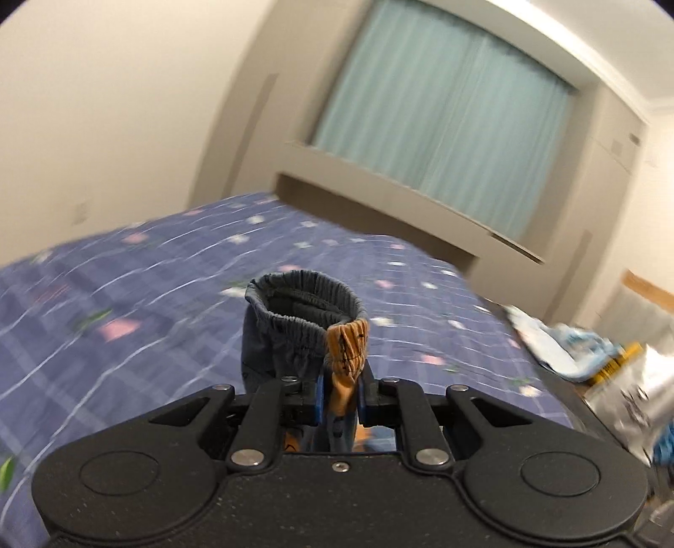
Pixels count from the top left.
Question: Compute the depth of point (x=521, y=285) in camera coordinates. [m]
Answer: 1.871 meters

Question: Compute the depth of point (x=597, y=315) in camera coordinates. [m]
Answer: 1.685 meters

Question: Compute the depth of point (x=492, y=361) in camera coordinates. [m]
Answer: 0.617 meters

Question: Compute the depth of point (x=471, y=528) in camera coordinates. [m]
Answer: 0.039 meters

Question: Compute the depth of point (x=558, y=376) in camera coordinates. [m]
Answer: 0.825 meters

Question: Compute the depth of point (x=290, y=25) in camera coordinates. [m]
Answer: 1.454 meters

